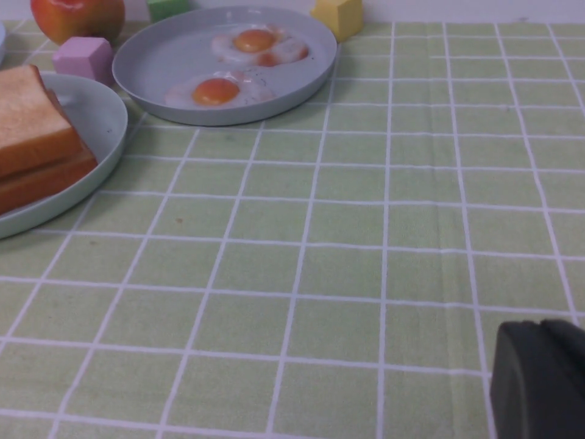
<question>Is the spot at (189,179) less than 200 millimetres away from where the picture was taken?</question>
<answer>no</answer>
<question>Guess how far the spot at (484,317) is from the lens. No need to be exact. Say it as you would aloud.</question>
<answer>two hundred seventy-nine millimetres</answer>
<question>Estimate the distance from the camera to the spot at (298,90). No need to be exact. Say it as you would aloud.</question>
<answer>four hundred twenty-two millimetres</answer>
<question>Work out how far the spot at (298,90) is from the spot at (484,317). No need to be exact. Say it as you would aloud.</question>
<answer>two hundred twenty-six millimetres</answer>
